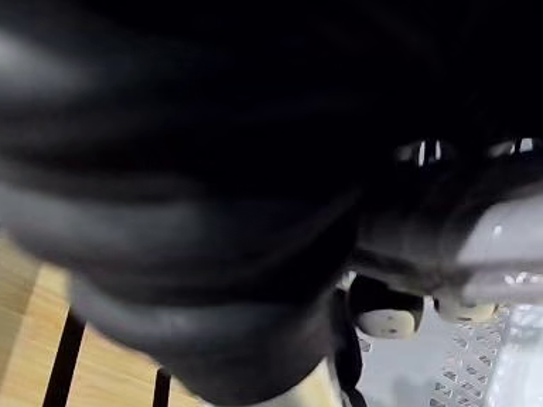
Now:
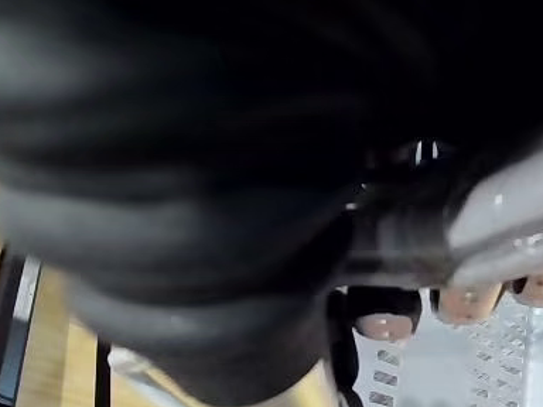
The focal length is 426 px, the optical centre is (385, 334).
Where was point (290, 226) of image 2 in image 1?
on the gripper
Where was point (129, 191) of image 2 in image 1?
on the gripper
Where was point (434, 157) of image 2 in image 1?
on the gripper
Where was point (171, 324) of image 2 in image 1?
on the gripper
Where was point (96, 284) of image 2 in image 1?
on the gripper
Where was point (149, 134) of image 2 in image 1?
on the gripper
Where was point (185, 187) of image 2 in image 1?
on the gripper
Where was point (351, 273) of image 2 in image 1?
on the gripper
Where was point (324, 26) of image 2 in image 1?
on the gripper
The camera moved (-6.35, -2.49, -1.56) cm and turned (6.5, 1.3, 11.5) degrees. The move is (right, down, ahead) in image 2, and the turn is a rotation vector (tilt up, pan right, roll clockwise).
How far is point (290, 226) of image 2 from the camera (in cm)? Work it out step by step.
Match in image 1: it moves with the camera, so can't triangulate
Estimated depth ≈ 5.5 cm
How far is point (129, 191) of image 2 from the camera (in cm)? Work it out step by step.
Match in image 1: it moves with the camera, so can't triangulate
Estimated depth ≈ 4.7 cm
